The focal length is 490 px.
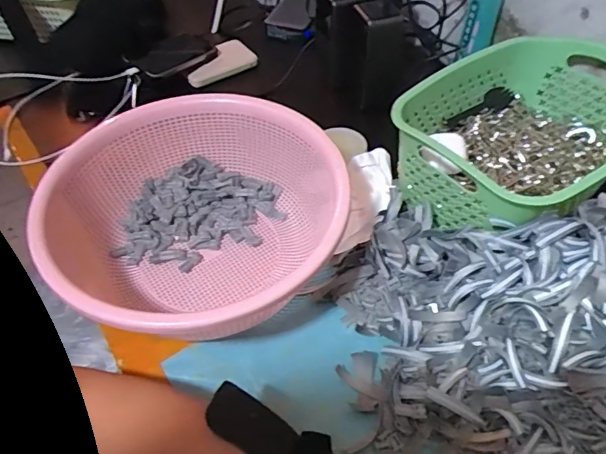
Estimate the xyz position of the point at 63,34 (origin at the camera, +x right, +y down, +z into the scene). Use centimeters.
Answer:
(-35.3, -28.4, 72.7)

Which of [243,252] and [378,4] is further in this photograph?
[378,4]

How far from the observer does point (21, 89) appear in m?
0.644

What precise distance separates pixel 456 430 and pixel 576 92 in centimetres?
41.8

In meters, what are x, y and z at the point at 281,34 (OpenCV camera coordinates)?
(-0.035, -0.309, 0.792)

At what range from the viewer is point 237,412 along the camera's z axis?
340mm

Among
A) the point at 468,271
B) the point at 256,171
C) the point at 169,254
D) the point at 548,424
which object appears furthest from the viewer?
the point at 256,171

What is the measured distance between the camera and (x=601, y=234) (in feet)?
1.381

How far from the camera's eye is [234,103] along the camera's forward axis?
54.1 cm

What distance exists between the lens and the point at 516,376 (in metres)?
0.407

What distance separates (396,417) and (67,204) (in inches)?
14.16

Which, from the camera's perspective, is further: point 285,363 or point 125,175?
point 125,175

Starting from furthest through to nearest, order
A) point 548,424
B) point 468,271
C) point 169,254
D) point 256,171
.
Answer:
point 256,171
point 169,254
point 468,271
point 548,424

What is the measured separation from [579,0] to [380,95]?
0.253 metres

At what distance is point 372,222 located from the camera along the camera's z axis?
0.525 m

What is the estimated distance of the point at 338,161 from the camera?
463 mm

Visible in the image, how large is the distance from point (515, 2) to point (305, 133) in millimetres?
341

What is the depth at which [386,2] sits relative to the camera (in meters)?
0.613

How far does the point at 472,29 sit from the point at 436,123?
0.178 metres

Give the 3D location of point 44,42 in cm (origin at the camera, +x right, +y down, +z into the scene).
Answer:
(-39.2, -27.9, 74.8)

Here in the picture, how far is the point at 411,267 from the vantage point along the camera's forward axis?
48.5 centimetres

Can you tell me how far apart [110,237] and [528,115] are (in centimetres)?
51.5
